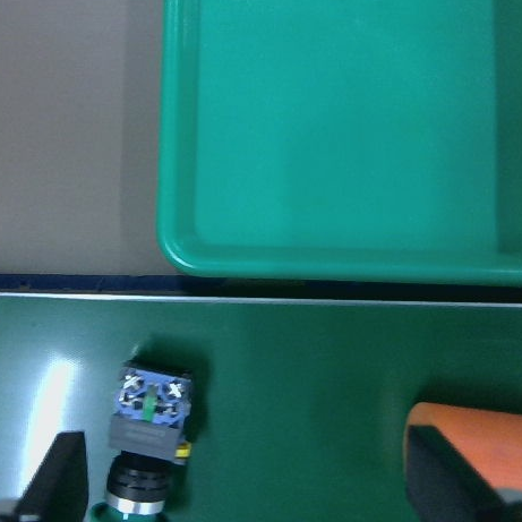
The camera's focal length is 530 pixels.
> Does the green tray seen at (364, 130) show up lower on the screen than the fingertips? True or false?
False.
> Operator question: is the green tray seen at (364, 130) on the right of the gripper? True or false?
true
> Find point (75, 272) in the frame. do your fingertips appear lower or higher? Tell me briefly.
In the frame, the fingertips appear lower than point (75, 272).
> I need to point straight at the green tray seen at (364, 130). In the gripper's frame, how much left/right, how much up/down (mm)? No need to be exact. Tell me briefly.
Move 89 mm right and 114 mm up.
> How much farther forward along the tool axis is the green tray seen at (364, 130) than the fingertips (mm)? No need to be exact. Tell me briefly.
The green tray seen at (364, 130): 188 mm.
